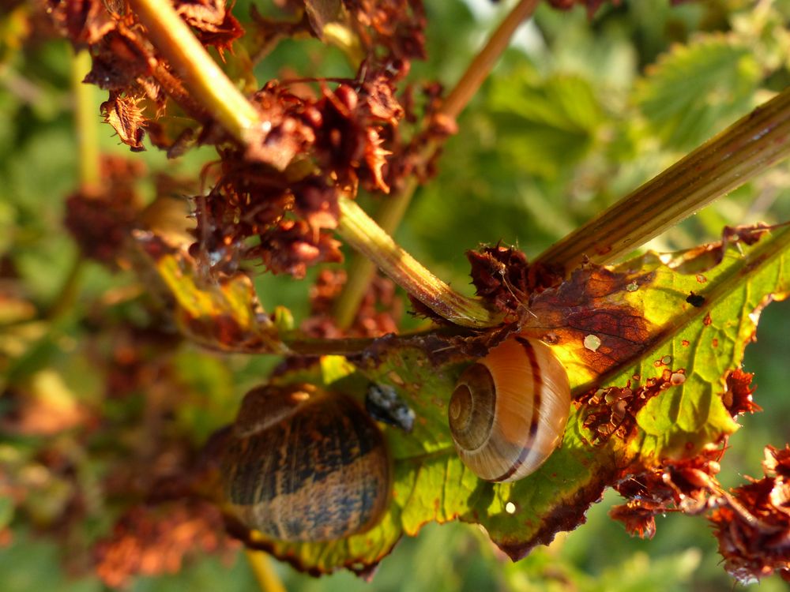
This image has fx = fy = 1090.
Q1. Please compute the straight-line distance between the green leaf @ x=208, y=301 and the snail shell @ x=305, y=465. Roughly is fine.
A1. About 1 in.

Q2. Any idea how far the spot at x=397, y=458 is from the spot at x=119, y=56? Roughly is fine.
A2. That's roughly 3 in.

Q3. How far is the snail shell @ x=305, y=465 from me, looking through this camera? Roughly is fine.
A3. About 7 in.

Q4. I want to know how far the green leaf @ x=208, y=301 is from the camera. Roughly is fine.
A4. 7 in.

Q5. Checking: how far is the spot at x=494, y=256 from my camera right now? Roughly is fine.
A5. I'd estimate 6 in.

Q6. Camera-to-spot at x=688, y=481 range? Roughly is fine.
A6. That's 6 in.

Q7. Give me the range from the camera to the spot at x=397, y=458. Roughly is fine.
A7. The spot at x=397, y=458 sits about 7 in away.

